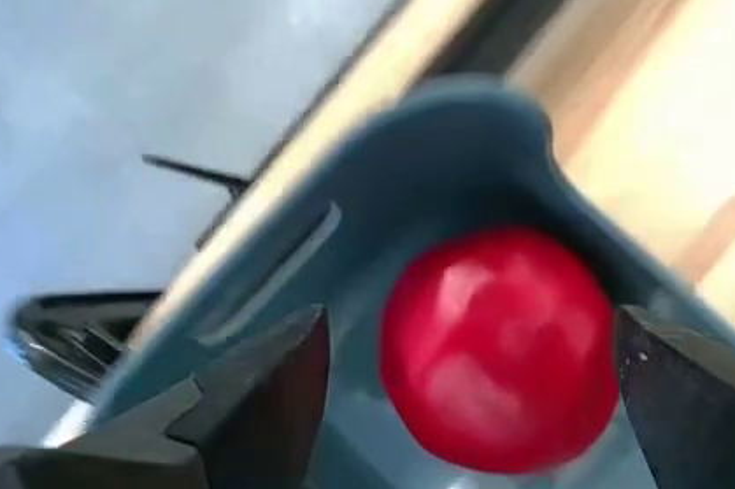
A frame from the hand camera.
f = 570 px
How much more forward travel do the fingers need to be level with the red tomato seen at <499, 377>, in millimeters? About 17 millimeters, forward only.
